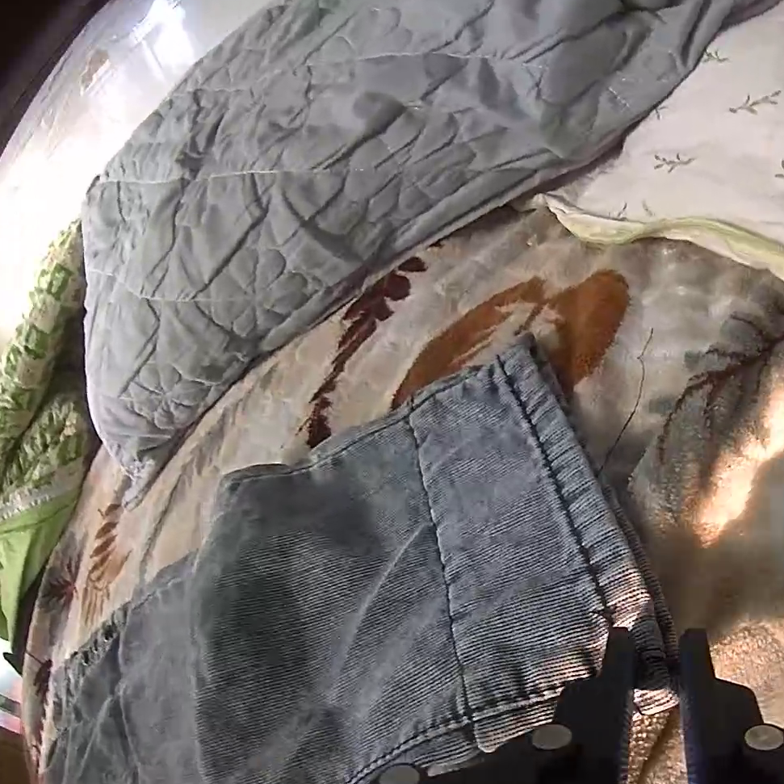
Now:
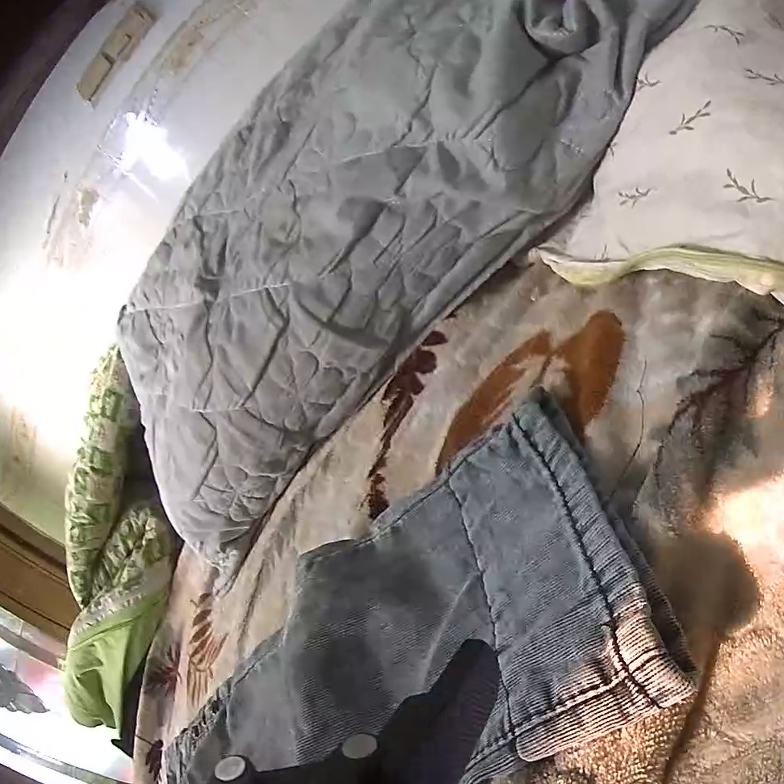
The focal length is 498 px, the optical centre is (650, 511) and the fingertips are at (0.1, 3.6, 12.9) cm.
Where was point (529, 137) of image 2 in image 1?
[579, 77]
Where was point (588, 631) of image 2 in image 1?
[572, 615]
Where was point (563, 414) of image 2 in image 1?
[551, 367]
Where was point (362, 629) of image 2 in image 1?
[285, 569]
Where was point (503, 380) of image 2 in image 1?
[484, 321]
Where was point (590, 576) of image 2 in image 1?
[577, 551]
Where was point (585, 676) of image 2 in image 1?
[570, 666]
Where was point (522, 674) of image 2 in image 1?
[484, 650]
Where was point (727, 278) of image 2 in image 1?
[761, 264]
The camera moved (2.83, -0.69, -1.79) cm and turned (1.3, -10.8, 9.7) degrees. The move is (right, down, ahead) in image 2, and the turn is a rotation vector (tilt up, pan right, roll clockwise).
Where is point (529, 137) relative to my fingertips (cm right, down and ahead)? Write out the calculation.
In image 1: (579, 77)
Lens distortion: too large to triangulate
Estimated depth: about 20.6 cm
Right of the camera: about -6.5 cm
Down from the camera: about -20.1 cm
From the fingertips = (right, down, depth) - fingertips = (-6.5, -20.1, 20.6) - (0.1, 3.6, 12.9) = (-6.6, -23.7, 7.7) cm
Would closing now pinch that exact spot? no
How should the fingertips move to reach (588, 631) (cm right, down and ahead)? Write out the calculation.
In image 1: (572, 615)
Lens distortion: small
Without the rotation = (572, 615) rotated by (-1.3, 10.8, -9.7) degrees = (685, 630)
Shift in x = 685 - 588 = 97 px
Pixels from centre = 685 - 650 = 35 px
Depth = (focal length * move right - pixels from centre * move ahead) / shift = (498 * 2.83 - 35 * (-1.79)) / 97 = (1409.34 - (-62.65)) / 97 = 1471.99 / 97 = 15.2 cm
Right of the camera = (x - centre x) * depth / focal length = (588 - 650) * 15.2 / 498 = -1.9 cm
Down from the camera = (y - centre y) * depth / focal length = (631 - 511) * 15.2 / 498 = 3.7 cm
From the fingertips = (right, down, depth) - fingertips = (-1.9, 3.7, 15.2) - (0.1, 3.6, 12.9) = (-2.0, 0.1, 2.3) cm
Would closing now pinch that exact spot? no
